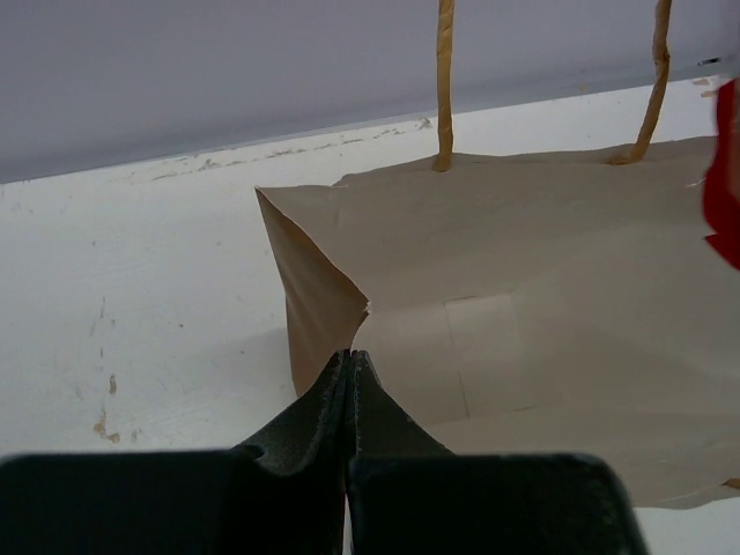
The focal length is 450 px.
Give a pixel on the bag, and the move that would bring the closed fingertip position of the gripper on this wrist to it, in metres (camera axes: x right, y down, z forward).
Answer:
(520, 335), offset (0.130, 0.022, 0.234)

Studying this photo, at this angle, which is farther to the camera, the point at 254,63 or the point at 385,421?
the point at 254,63

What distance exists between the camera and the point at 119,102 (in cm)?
37.2

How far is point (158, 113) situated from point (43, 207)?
0.131m

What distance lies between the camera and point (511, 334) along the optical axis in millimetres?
384

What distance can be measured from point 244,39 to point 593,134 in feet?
1.318

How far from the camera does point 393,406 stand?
0.321ft

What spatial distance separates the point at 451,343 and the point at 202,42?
31.0 centimetres

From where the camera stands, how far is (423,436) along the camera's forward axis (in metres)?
0.080

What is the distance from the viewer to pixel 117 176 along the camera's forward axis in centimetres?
41.3

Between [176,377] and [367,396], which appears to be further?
[176,377]

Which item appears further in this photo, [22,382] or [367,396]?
[22,382]

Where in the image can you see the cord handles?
[444,81]

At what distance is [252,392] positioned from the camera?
376 mm

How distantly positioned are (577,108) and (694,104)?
0.174 metres

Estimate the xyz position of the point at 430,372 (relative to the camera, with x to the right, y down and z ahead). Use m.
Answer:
(0.044, 0.075, 0.370)

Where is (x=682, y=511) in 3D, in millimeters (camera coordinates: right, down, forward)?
(277, 209, 405)

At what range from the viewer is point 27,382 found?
13.76 inches

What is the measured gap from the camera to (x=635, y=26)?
494 millimetres
